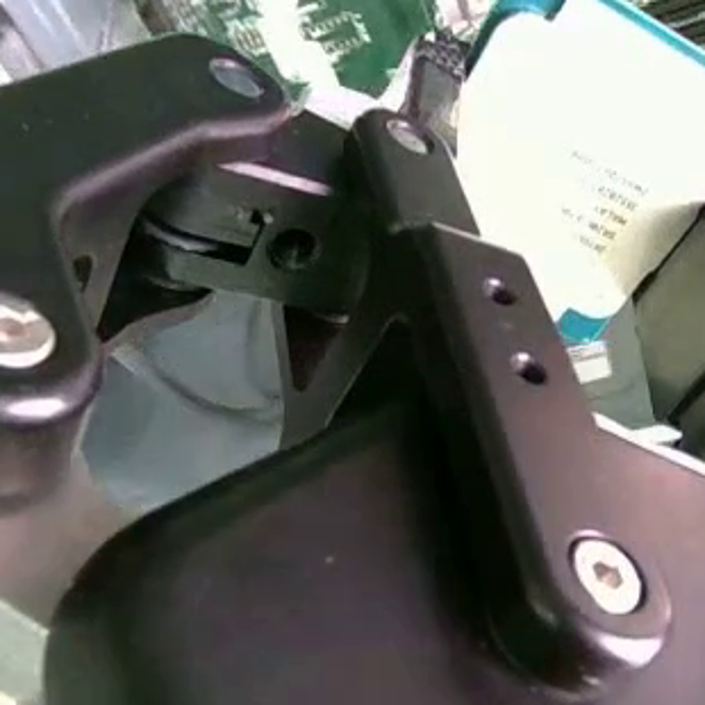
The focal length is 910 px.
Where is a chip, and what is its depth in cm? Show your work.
Position in the image: (619, 135)
Opposite edges: (465, 86), (676, 221)
Size in pixels = √((676 − 465)² + (221 − 86)²) = 250 px
Real size ≈ 3.8 cm
Depth = focal length × real size / size in pixels = 910 × 3.8 / 250 = 13.8 cm
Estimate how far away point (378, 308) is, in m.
0.087
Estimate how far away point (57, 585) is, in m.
0.061
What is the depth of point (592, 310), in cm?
14.8
